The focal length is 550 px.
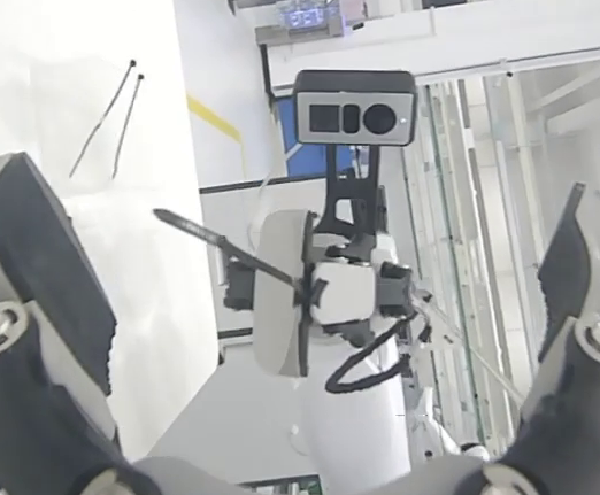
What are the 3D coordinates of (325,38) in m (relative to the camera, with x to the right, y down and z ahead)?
(0.213, -1.702, 3.997)

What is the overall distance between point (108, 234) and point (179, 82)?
29.4cm

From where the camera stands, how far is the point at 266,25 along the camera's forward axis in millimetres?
4225

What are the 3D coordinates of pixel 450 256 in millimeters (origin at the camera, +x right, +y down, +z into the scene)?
(1496, 71, 5218)

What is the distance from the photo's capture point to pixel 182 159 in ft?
2.055

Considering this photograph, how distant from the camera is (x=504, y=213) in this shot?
5111mm

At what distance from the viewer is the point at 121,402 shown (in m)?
0.427

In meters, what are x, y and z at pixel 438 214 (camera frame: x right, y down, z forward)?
(1.399, -0.350, 5.209)

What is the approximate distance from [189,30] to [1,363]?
291.2cm

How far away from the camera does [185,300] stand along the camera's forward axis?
59.5 centimetres

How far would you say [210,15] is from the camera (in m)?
3.124

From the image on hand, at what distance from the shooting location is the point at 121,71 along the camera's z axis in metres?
0.482

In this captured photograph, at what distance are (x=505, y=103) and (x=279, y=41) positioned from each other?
7.620 ft

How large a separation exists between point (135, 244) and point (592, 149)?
4.617 meters

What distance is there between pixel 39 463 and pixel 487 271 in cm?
543.2

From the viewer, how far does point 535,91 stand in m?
4.711

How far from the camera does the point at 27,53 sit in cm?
33.1
